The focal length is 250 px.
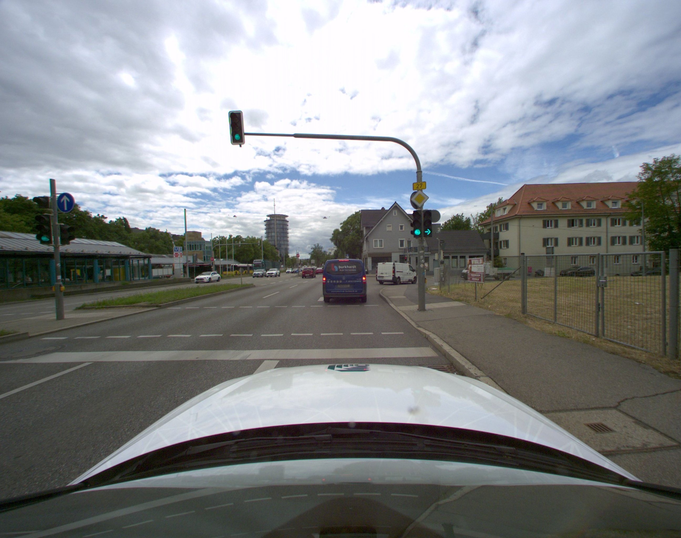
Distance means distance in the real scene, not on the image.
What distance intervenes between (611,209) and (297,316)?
53.9 metres

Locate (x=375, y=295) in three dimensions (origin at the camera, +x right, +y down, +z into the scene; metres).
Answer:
(1.62, 1.49, 13.85)

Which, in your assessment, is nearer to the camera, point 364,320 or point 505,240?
point 364,320

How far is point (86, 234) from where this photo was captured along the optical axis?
2231 inches

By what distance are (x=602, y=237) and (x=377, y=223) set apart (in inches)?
1366

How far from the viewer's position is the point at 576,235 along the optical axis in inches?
1554

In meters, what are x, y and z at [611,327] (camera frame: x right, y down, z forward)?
(5.42, 1.22, 5.19)

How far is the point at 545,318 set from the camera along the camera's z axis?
5.87m

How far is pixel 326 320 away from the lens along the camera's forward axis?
24.2ft

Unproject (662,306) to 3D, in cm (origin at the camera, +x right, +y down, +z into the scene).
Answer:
(452, 55, 362)

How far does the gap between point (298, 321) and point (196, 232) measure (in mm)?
72072

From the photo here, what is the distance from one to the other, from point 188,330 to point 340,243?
183ft

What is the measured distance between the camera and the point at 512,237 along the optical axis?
4085 cm

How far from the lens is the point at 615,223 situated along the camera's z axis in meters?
39.4

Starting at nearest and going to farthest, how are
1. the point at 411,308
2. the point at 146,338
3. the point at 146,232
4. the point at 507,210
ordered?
the point at 146,338 < the point at 411,308 < the point at 507,210 < the point at 146,232

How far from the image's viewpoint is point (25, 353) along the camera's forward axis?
15.4 feet

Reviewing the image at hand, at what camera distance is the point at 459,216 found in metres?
49.6

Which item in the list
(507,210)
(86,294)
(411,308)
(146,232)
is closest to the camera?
(411,308)

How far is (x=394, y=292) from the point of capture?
1357cm

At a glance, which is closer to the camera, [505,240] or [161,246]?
[505,240]

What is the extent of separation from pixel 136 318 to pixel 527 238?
47241 millimetres

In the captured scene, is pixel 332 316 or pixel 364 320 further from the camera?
pixel 332 316

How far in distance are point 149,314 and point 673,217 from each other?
41819mm
